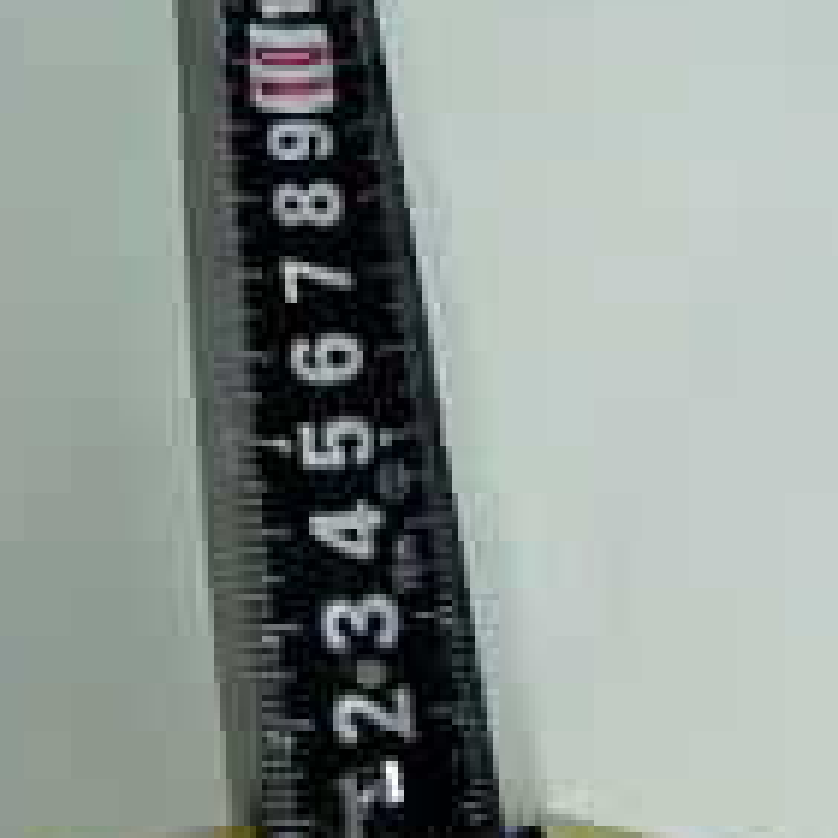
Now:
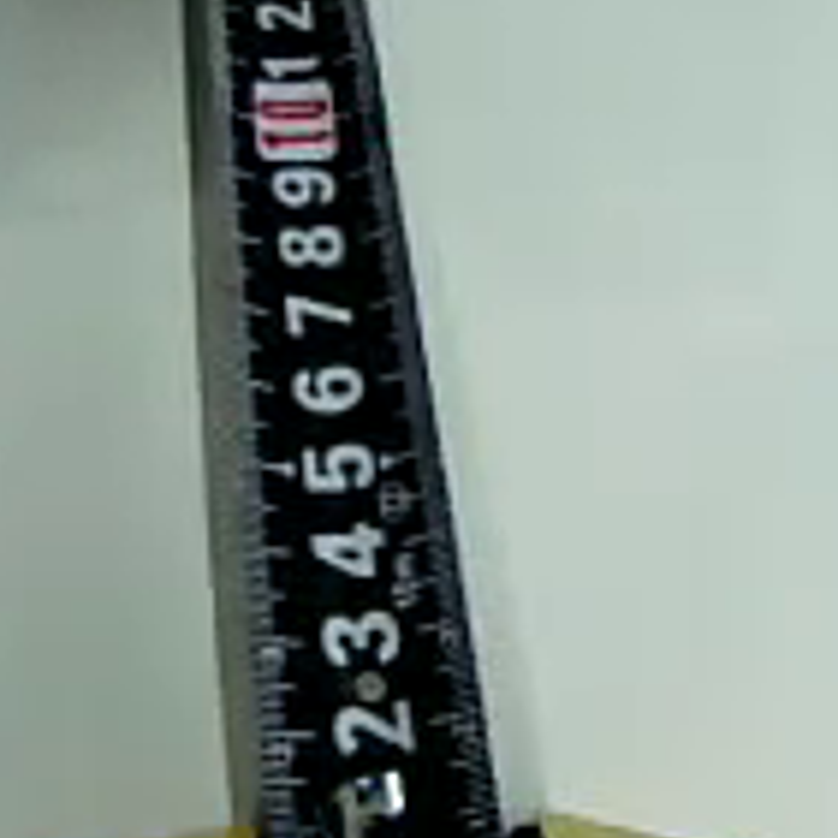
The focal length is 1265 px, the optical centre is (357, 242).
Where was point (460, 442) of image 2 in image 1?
[429, 109]
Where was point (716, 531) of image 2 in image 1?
[663, 190]
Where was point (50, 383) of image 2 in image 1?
[56, 66]
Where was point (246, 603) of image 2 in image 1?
[233, 225]
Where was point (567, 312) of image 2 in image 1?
[527, 3]
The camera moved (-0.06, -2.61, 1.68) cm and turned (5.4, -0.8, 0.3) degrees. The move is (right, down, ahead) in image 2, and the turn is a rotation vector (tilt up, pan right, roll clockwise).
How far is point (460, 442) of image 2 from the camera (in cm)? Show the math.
Match in image 1: (429, 109)
Lens distortion: small
Without the rotation = (429, 109) rotated by (-5.4, 0.8, -0.3) degrees = (446, 228)
Disparity in y = 228 - 442 = -214 px
Pixels from centre = 228 - 242 = -14 px
Depth = (focal length * move down - pixels from centre * move ahead) / disparity = (1265 * (-2.61) - (-14) * 1.68) / (-214) = (-3301.65 - (-23.52)) / (-214) = -3278.13 / (-214) = 15.3 cm
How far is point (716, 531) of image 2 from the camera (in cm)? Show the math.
Match in image 1: (663, 190)
Lens distortion: too large to triangulate
Depth by eye: about 14.3 cm
